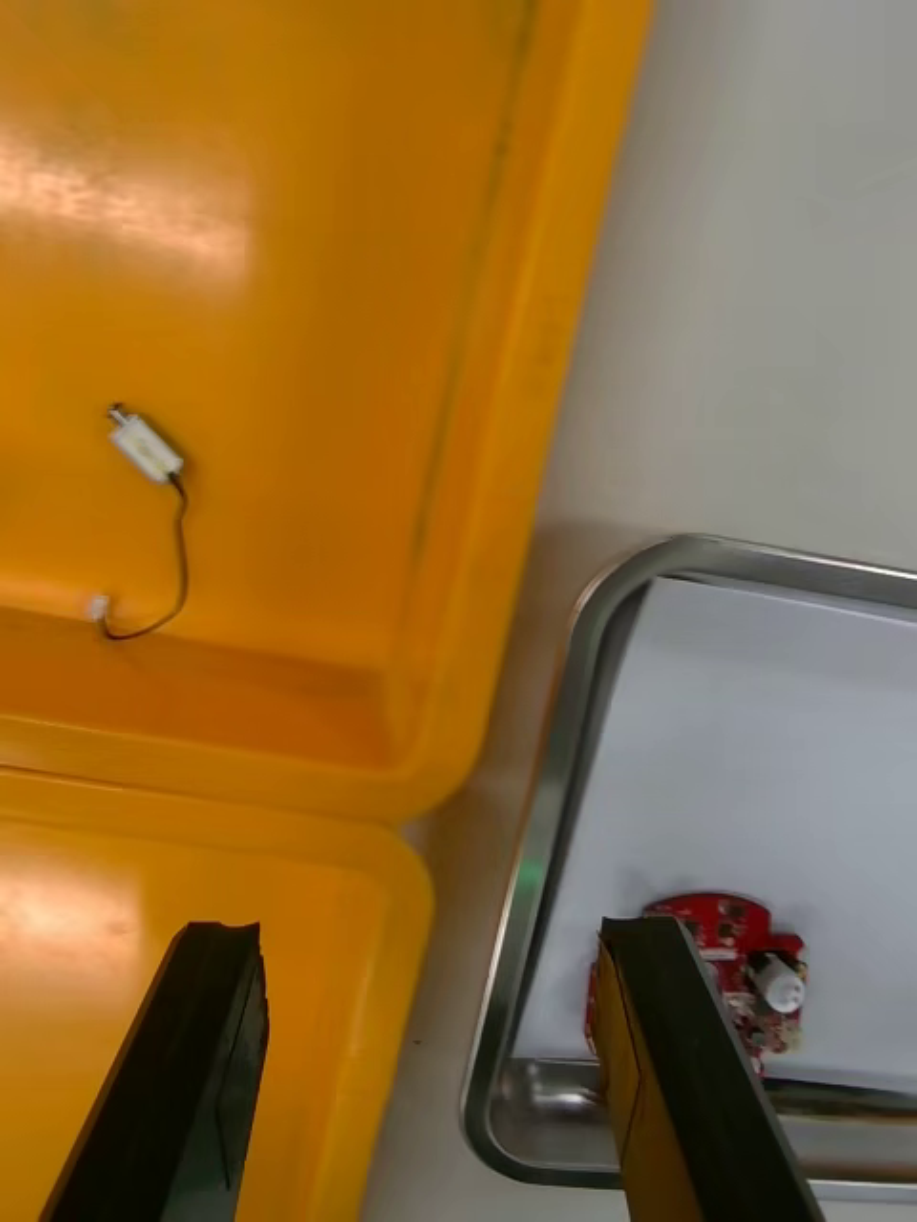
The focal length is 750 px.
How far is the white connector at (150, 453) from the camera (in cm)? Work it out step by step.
Physical size ≈ 2.9 cm
Opposite edges: (109, 412), (174, 477)
Size in pixels = √((174 − 109)² + (477 − 412)²) = 92 px
Depth = focal length × physical size ÷ size in pixels = 750 × 2.9 ÷ 92 = 23.6 cm
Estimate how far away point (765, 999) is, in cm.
28.7
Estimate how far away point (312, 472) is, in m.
0.25
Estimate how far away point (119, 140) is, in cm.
21.8
